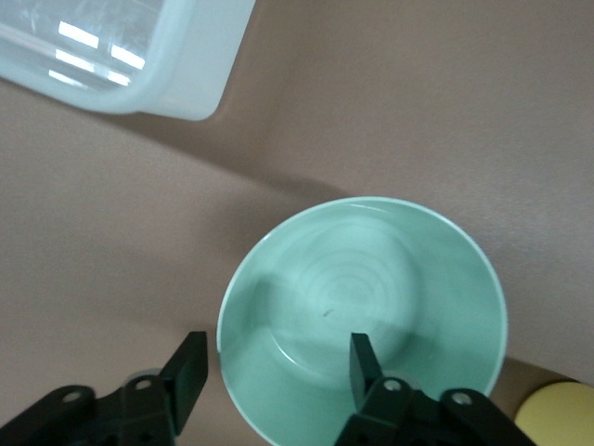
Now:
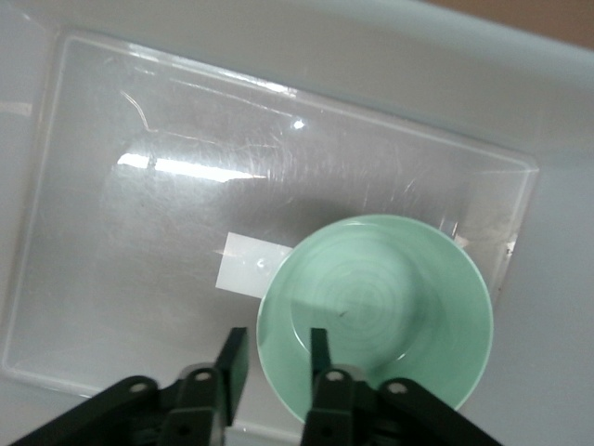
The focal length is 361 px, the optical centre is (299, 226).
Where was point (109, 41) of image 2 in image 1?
out of view
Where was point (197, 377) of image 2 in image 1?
on the gripper
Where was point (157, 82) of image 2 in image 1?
out of view
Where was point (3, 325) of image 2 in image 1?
out of view
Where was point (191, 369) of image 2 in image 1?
on the gripper
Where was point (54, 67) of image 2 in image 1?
out of view
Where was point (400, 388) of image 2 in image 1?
on the gripper
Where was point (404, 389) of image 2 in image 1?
on the gripper
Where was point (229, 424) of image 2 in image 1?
on the gripper
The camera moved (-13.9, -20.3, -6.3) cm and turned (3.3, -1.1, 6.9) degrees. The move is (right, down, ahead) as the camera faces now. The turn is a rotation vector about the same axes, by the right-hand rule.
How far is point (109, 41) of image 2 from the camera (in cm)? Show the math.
Same point in image 1: out of view, so can't triangulate
Depth ≈ 20.5 cm
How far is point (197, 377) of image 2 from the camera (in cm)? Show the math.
Same point in image 1: it moves with the camera, so can't triangulate
Depth ≈ 11.7 cm
